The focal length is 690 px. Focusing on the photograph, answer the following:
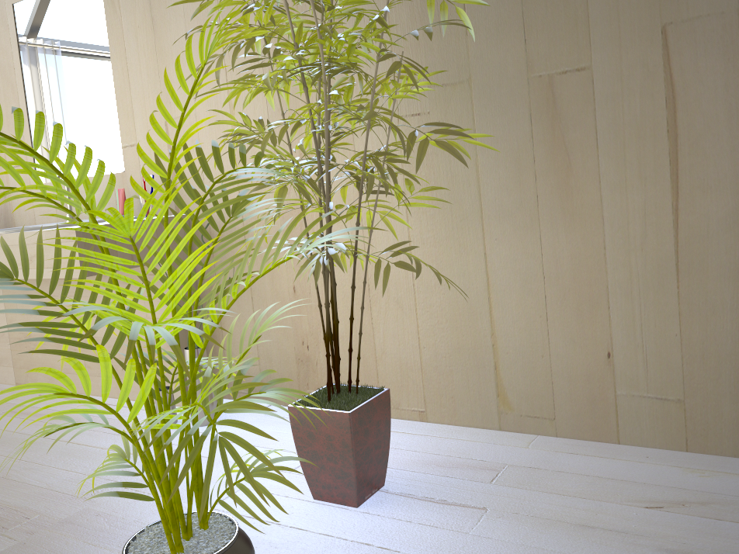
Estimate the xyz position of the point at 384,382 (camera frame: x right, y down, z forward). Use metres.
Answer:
(0.05, 0.37, 2.44)

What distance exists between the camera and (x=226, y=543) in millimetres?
1270

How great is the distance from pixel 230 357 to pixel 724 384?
52.4 inches

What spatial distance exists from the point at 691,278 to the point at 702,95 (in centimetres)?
48

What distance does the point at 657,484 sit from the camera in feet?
5.81

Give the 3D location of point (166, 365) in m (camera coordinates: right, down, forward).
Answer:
(-0.83, 0.36, 2.83)

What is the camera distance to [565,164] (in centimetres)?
198

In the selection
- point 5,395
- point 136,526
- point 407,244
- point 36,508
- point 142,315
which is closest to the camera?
point 136,526

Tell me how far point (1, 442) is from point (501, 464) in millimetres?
1856

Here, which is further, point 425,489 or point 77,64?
point 77,64

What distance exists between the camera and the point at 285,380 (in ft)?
4.69

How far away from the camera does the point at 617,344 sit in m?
1.99

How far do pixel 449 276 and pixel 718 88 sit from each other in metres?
0.94

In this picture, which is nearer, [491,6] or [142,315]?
[491,6]

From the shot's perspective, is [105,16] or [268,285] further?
[105,16]

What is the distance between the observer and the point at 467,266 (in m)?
2.20

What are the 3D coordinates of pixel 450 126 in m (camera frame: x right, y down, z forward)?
(0.20, -0.37, 1.66)

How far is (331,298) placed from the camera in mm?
1852

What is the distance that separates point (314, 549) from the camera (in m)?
1.62

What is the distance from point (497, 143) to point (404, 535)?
45.0 inches

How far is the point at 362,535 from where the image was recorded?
5.46 ft

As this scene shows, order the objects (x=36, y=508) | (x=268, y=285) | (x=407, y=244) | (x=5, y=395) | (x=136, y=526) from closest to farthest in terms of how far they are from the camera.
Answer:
(x=136, y=526) → (x=36, y=508) → (x=407, y=244) → (x=268, y=285) → (x=5, y=395)

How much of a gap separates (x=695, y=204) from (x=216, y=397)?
1370 millimetres
